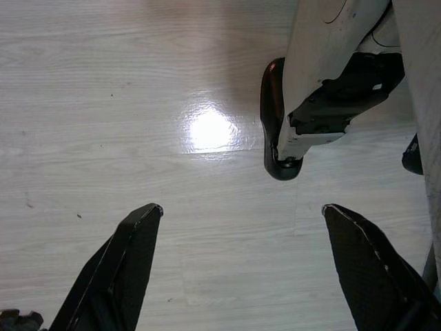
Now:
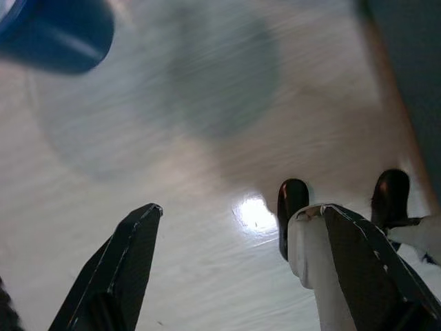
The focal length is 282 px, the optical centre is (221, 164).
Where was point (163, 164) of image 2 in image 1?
out of view
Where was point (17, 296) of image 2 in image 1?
out of view
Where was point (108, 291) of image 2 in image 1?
on the gripper
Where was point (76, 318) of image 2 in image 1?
on the gripper
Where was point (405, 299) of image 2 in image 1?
on the gripper
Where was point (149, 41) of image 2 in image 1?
out of view
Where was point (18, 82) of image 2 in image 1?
out of view
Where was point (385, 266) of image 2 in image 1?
on the gripper
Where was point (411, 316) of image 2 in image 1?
on the gripper
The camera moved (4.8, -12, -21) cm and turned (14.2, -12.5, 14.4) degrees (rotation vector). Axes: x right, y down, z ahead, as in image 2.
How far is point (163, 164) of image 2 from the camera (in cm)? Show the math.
Match in image 1: out of view, so can't triangulate
Depth ~ 66.1 cm
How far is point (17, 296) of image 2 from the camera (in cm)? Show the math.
Match in image 1: out of view, so can't triangulate
Depth ~ 71.9 cm
